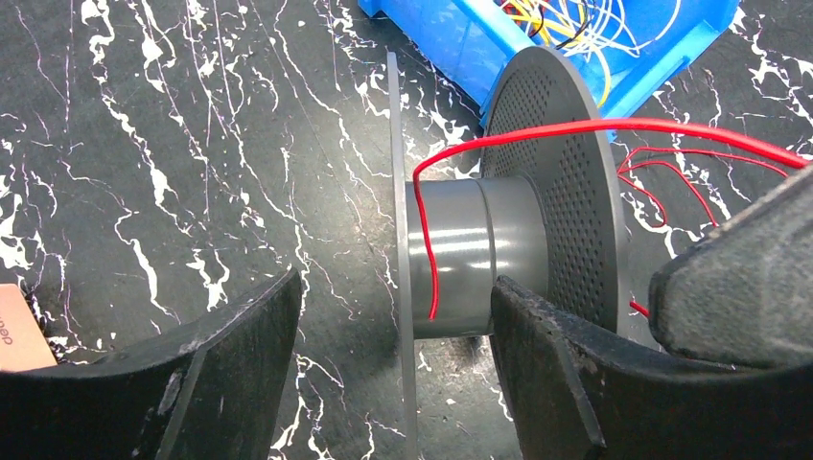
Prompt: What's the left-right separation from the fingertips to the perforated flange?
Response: Something like 62 mm to the right.

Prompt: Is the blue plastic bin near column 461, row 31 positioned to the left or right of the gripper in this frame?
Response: Right, as far as I can tell.

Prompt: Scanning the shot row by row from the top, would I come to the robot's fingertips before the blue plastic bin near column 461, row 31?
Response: No.

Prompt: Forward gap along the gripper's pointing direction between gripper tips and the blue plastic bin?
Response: Looks like 171 mm.

